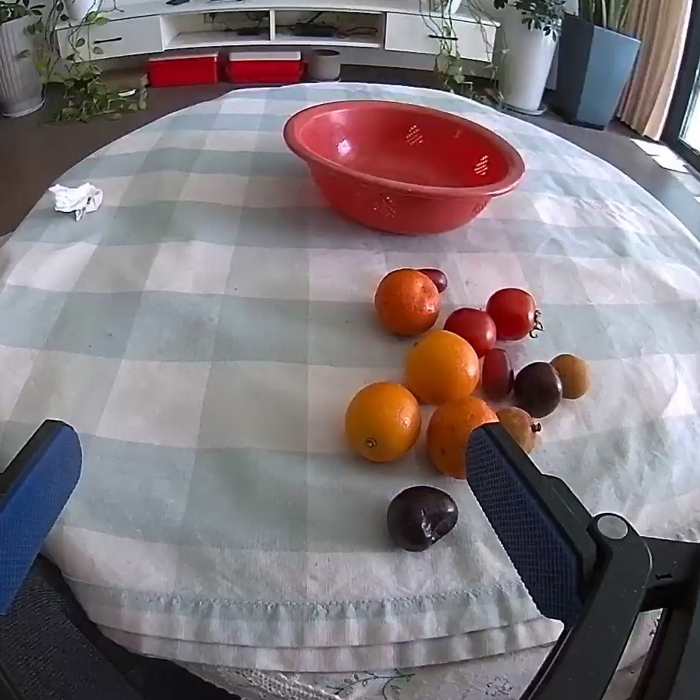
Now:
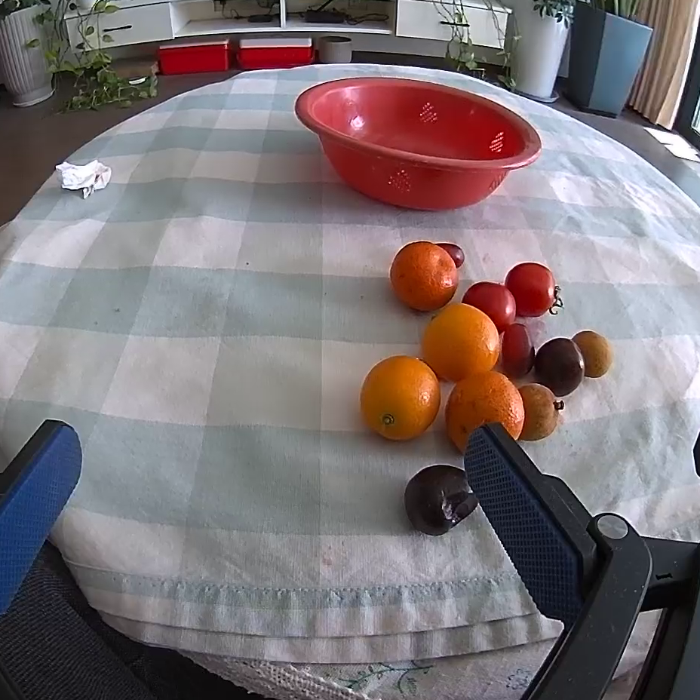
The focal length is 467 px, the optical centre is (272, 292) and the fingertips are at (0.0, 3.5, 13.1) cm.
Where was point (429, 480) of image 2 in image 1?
[410, 500]
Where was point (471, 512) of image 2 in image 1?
[451, 529]
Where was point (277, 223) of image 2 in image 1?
[265, 248]
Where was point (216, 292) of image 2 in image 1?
[205, 316]
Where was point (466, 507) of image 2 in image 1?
[445, 525]
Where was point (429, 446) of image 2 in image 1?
[410, 468]
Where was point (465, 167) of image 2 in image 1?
[448, 195]
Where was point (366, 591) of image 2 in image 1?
[351, 604]
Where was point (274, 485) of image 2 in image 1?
[263, 504]
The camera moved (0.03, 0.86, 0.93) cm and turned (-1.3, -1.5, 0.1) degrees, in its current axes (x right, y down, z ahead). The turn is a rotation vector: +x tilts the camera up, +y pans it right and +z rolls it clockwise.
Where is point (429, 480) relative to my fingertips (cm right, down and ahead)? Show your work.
Match in image 1: (410, 500)
Lens distortion: too large to triangulate
Estimated depth ≈ 16.6 cm
Right of the camera ≈ 6.2 cm
Down from the camera ≈ 7.4 cm
From the fingertips = (right, down, depth) − fingertips = (6.2, 7.4, 16.6) − (0.0, 3.5, 13.1) = (6.2, 3.9, 3.5) cm
Would the fingertips close on that exact spot? no
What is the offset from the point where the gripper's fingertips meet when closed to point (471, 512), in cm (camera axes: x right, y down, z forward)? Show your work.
Match in image 1: (451, 529)
Lens distortion: too large to triangulate
Estimated depth ≈ 16.3 cm
Right of the camera ≈ 8.2 cm
Down from the camera ≈ 9.0 cm
From the fingertips = (right, down, depth) − fingertips = (8.2, 9.0, 16.3) − (0.0, 3.5, 13.1) = (8.2, 5.5, 3.2) cm
Would the fingertips close on that exact spot? no
